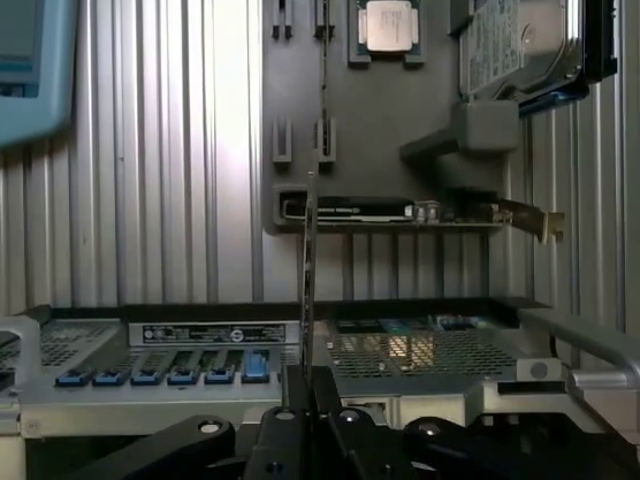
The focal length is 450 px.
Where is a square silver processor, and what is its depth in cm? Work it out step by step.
Pixel: (388, 22)
Endpoints: (359, 26), (418, 26)
Size in the image = 418 − 359 = 59 px
Real size ≈ 4.9 cm
Depth = focal length × real size ÷ size in the image = 450 × 4.9 ÷ 59 = 37.4 cm
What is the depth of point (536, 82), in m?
0.273
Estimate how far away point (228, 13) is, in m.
0.394
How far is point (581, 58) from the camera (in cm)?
24.2
